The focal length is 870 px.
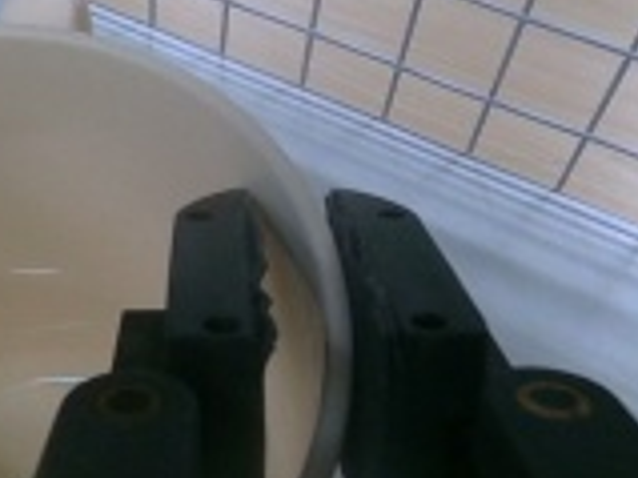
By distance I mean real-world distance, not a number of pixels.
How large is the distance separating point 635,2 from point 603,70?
46mm

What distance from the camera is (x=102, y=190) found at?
0.16 metres

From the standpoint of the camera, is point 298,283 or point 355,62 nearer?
point 298,283

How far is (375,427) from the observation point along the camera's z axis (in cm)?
8.3

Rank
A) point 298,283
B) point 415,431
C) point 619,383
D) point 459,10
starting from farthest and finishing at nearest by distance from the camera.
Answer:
point 459,10 → point 619,383 → point 298,283 → point 415,431

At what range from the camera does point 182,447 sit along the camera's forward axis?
65 millimetres

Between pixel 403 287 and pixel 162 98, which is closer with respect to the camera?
pixel 403 287

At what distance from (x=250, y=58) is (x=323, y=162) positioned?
57 millimetres

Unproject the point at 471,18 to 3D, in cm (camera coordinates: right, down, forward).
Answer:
(5.2, -7.7, 31.0)

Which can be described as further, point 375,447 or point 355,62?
point 355,62

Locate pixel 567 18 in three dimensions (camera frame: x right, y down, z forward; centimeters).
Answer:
(8.7, -7.8, 32.0)

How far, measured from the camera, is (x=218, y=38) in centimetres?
27.8

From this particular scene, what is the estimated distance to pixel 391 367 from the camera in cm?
8.0

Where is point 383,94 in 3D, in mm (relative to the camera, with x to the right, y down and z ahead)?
(19, -45, 272)

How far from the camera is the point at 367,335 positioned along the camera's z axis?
3.43 inches

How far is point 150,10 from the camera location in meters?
0.27

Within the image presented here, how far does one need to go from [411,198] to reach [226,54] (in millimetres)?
83

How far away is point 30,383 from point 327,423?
0.11 m

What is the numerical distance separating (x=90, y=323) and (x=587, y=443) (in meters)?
0.13

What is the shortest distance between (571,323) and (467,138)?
7.5 cm

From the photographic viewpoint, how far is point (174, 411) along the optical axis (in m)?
0.07

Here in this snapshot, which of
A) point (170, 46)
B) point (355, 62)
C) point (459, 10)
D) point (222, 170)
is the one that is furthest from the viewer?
point (459, 10)

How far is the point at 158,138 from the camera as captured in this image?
0.455ft
